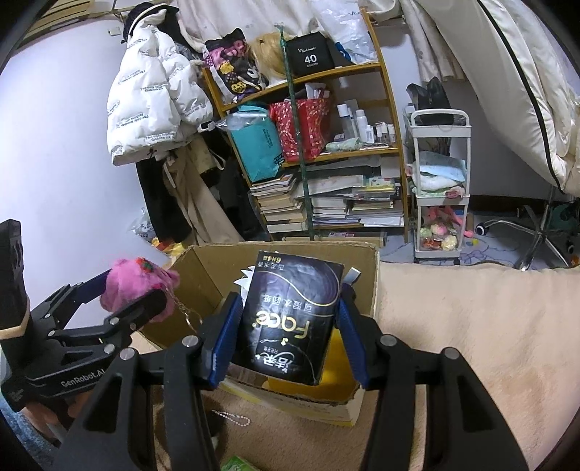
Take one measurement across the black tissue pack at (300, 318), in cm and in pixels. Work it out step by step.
Actual size ≈ 4.5 cm
Edges: (244, 305), (333, 327)
Size in the image = √((333 − 244)² + (327 − 305)²) = 92 px
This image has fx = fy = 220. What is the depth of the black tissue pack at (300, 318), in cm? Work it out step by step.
Depth = focal length × actual size / size in the image = 220 × 4.5 / 92 = 10.8 cm
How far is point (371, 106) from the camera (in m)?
0.82
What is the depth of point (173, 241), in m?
1.05
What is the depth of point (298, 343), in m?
0.10
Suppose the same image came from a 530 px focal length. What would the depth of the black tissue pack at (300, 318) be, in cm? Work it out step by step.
Depth = focal length × actual size / size in the image = 530 × 4.5 / 92 = 25.9 cm
